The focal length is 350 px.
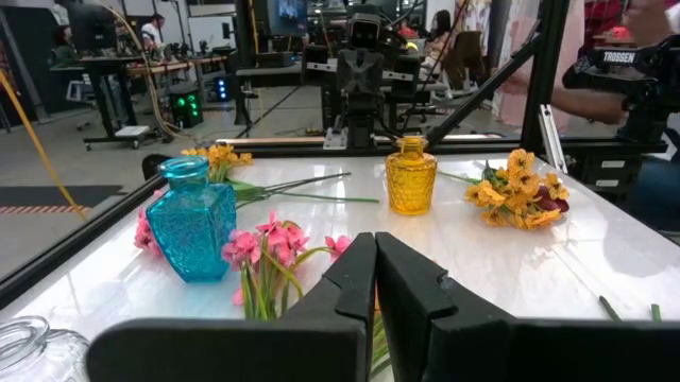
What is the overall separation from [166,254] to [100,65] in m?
4.400

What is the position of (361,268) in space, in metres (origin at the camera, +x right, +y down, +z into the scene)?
(0.004, 0.017, 0.079)

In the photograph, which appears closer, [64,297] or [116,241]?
[64,297]

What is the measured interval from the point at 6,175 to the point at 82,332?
4.203 metres

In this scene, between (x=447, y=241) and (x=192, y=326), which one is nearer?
(x=192, y=326)

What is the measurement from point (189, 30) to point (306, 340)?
231.74 inches

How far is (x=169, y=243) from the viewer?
334 mm

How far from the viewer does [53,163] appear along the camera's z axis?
3.531 m

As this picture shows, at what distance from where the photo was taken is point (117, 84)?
13.744ft

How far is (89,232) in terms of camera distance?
1.486 ft

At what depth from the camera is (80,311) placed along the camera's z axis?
0.331 metres

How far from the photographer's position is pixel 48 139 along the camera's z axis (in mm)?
4378

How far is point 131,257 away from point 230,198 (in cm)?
16.0

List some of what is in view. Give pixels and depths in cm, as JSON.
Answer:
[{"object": "round yellow vase", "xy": [410, 183], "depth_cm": 46.7}, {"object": "small blue vase", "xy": [191, 231], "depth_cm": 32.9}]

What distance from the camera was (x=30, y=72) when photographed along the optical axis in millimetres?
4760

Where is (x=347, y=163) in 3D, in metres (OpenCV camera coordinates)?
(0.011, -0.062, 0.698)

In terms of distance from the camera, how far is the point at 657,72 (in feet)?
1.656

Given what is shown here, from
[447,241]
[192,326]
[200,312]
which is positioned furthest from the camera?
[447,241]
